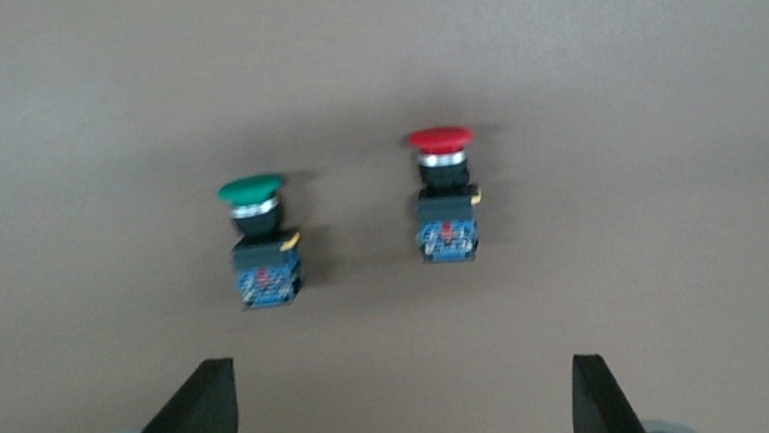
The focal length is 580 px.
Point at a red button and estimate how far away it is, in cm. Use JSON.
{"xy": [446, 140], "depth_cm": 34.3}
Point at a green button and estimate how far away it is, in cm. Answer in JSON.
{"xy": [255, 189], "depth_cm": 35.3}
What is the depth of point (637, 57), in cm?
35.6
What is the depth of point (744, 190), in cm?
36.7
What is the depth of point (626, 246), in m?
0.376
